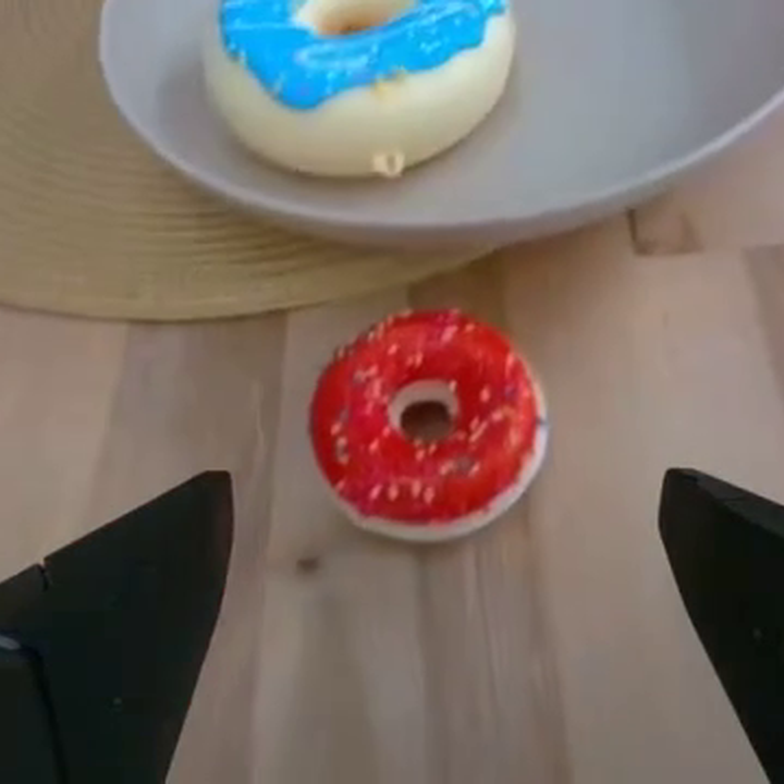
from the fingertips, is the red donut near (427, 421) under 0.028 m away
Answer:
no
